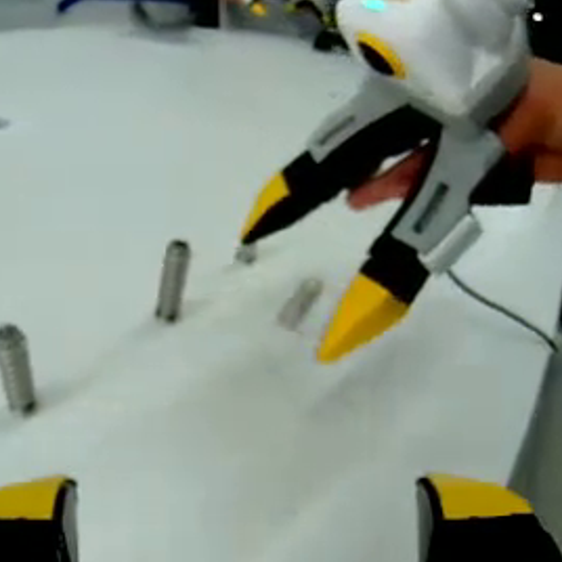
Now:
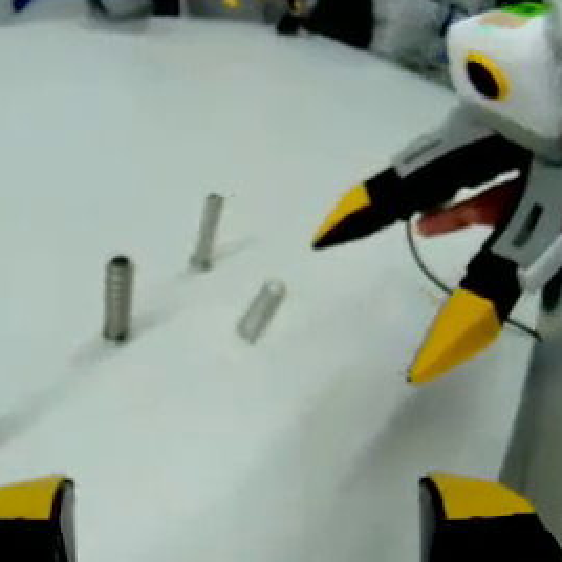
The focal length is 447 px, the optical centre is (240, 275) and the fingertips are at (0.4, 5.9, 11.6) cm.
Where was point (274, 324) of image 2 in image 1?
[309, 318]
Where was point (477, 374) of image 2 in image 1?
[493, 381]
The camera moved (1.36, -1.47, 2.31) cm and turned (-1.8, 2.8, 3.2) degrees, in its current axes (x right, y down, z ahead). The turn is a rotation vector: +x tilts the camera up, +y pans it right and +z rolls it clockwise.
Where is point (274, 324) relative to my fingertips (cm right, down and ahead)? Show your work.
In image 1: (309, 318)
Lens distortion: small
Without the rotation = (309, 318) rotated by (1.8, -2.8, -3.2) degrees = (289, 300)
Parallax in y = 300 - 324 = -24 px
Pixels from centre = 300 - 275 = 25 px
Depth = (focal length · move down - pixels from centre · move ahead) / parallax = (447 · (-1.47) - 25 · 2.31) / (-24) = (-657.09 - 57.75) / (-24) = -714.84 / (-24) = 29.8 cm
Right of the camera = (x - centre x) · depth / focal length = (274 - 240) · 29.8 / 447 = 2.3 cm
Down from the camera = (y - centre y) · depth / focal length = (324 - 275) · 29.8 / 447 = 3.3 cm
Offset = (right, down, depth) - fingertips = (2.3, 3.3, 29.8) - (0.4, 5.9, 11.6) = (1.9, -2.6, 18.2) cm
Between the fingers? no
